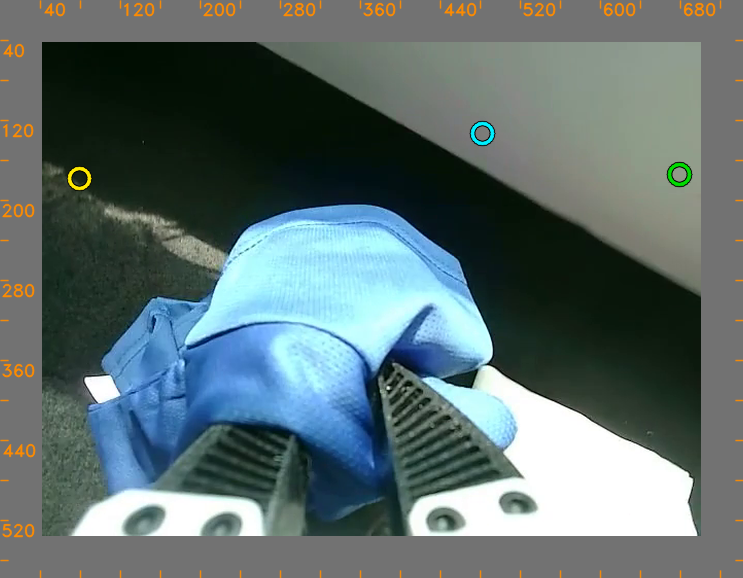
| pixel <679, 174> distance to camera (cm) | 35.3 |
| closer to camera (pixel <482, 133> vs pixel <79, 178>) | pixel <79, 178> |
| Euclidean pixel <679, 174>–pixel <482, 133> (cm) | 15.3 |
